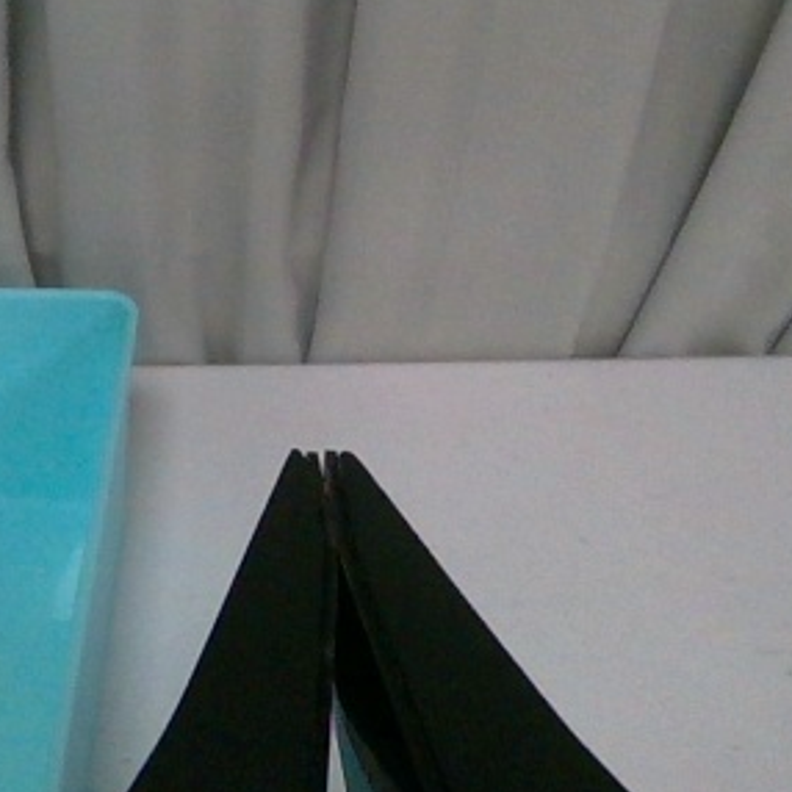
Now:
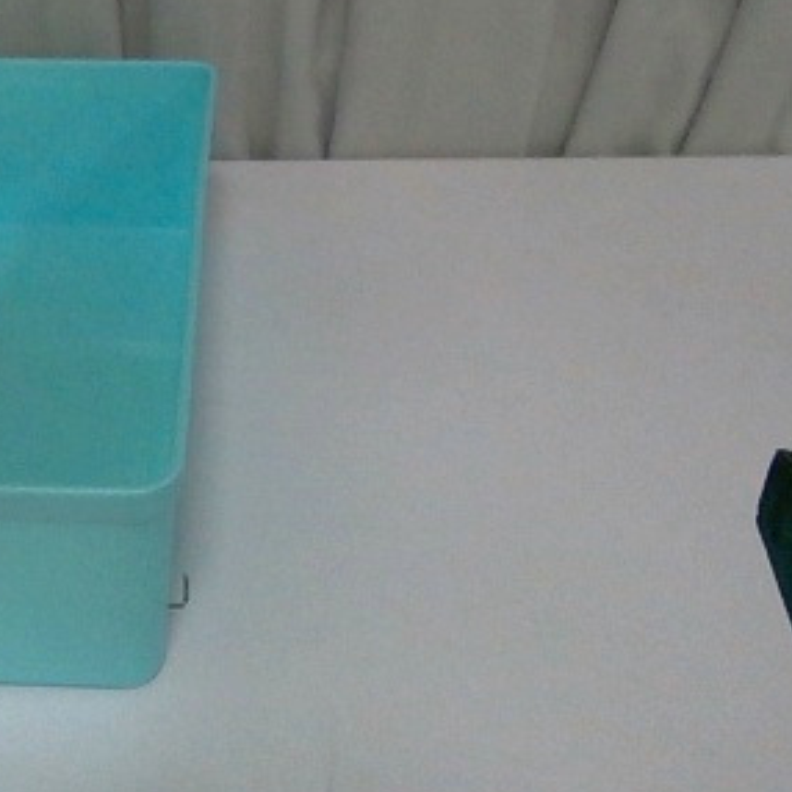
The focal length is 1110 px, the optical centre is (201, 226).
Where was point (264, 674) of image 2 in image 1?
hidden
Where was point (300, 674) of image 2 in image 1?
hidden
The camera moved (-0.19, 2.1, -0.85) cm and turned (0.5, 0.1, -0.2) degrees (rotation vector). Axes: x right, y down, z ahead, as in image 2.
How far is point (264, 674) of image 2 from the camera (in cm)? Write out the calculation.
In image 1: hidden, so can't triangulate
Estimated depth ≈ 38.0 cm
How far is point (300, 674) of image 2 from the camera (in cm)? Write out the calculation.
In image 1: hidden, so can't triangulate
Estimated depth ≈ 38.0 cm
